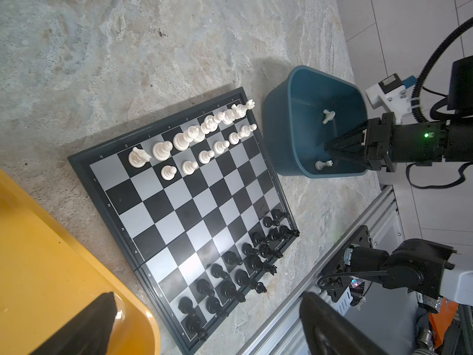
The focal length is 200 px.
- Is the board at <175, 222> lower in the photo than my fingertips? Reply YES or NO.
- NO
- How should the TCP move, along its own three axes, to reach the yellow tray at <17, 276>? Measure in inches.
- left 6.7 in, down 2.3 in and forward 2.7 in
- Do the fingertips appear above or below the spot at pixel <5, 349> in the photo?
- above
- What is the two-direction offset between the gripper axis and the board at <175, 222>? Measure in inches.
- left 1.4 in and down 2.1 in
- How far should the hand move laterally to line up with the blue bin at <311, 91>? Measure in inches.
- right 8.3 in
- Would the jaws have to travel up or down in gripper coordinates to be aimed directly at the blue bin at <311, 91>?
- up
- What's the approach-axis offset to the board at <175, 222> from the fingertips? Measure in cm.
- 13.5 cm
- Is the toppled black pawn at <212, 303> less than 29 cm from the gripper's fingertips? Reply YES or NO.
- YES
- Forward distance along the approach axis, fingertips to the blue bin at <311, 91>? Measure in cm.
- 36.9 cm
